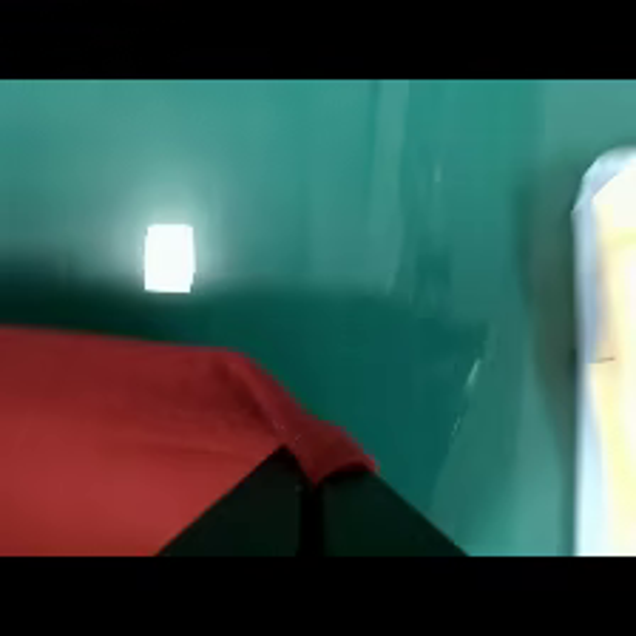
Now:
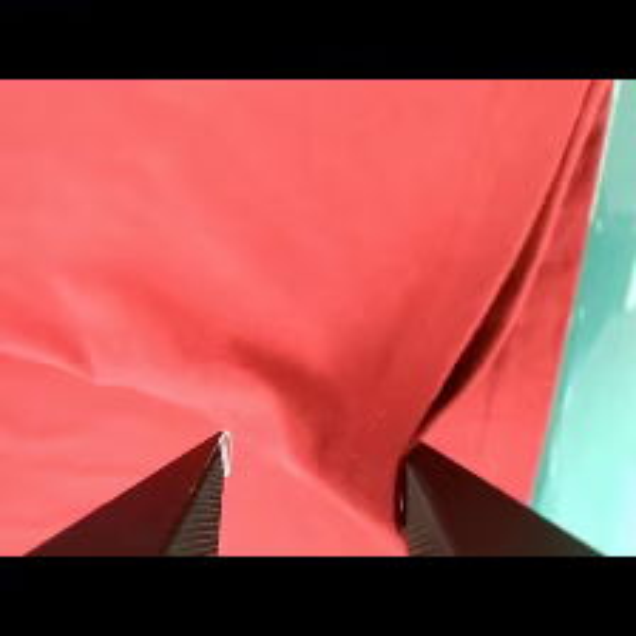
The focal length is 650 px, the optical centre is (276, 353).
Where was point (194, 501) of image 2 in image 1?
on the gripper
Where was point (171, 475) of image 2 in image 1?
on the gripper
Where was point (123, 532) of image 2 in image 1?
on the gripper
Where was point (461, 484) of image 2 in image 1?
on the gripper
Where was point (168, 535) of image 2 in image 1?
on the gripper
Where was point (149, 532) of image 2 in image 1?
on the gripper
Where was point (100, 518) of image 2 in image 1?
on the gripper
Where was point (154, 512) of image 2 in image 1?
on the gripper
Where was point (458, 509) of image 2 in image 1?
on the gripper
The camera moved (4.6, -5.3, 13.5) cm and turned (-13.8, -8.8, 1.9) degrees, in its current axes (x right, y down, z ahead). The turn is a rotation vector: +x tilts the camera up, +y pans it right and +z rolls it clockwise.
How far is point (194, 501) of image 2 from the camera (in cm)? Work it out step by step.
Match in image 1: it moves with the camera, so can't triangulate
Estimated depth ≈ 12.9 cm
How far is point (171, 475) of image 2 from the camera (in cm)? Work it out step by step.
Match in image 1: it moves with the camera, so can't triangulate
Estimated depth ≈ 13.8 cm
